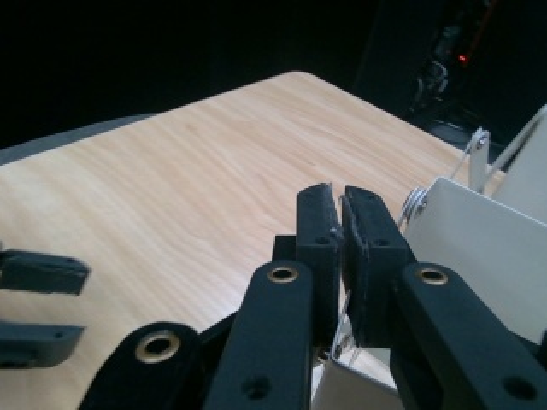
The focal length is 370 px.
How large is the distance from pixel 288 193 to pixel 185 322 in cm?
15.5

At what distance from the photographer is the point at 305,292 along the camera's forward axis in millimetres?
66

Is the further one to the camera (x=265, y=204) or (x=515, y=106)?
(x=515, y=106)

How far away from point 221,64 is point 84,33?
48.4 cm

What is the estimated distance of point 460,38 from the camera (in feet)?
5.226

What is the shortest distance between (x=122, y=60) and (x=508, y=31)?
57.51 inches

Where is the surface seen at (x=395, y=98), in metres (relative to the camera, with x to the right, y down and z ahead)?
(0.475, -0.415, 1.405)

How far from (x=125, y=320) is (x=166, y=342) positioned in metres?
0.216

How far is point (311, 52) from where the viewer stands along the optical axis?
4.443 ft

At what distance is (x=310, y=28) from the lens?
1.304 meters

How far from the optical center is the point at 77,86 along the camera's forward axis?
115.1 cm

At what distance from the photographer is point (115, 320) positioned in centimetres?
25.2

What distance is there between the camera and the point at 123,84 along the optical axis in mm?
1237

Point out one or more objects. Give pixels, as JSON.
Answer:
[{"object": "rack panel", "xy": [544, 257]}]

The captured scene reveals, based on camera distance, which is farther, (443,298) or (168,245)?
(168,245)

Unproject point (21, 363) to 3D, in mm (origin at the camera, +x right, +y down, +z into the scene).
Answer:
(-112, 70, 174)

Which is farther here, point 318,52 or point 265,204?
point 318,52

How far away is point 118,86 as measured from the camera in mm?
1231
